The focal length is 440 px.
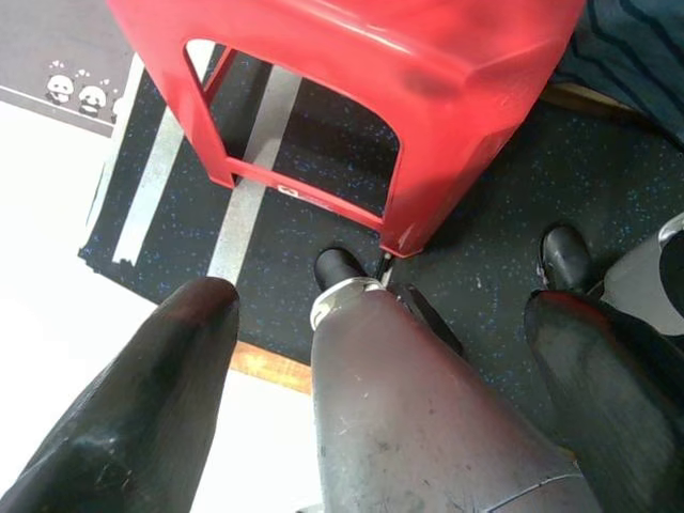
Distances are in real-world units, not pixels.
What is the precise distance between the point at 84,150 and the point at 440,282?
633 mm

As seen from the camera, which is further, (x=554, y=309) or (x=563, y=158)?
(x=563, y=158)

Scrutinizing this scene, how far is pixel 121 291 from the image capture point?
2.305 feet

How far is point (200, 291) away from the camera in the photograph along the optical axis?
0.09 meters

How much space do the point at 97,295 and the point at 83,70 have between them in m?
0.38

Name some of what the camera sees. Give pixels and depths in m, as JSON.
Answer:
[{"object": "red stool", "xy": [428, 84], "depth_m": 0.212}]

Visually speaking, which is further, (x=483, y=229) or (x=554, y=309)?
(x=483, y=229)

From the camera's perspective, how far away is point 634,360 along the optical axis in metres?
0.07

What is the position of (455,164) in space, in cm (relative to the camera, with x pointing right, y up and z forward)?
(7.5, 6.4, 28.1)

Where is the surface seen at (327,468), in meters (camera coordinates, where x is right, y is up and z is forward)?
(-0.004, -0.065, 0.133)

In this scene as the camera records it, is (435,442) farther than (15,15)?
No

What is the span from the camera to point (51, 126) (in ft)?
2.35

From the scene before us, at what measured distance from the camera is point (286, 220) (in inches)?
24.61

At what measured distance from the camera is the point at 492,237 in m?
0.62

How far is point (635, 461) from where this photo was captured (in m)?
0.07

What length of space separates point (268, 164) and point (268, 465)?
1.509ft

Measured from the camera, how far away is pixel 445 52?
0.20m

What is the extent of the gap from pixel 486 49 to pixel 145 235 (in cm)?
56.5
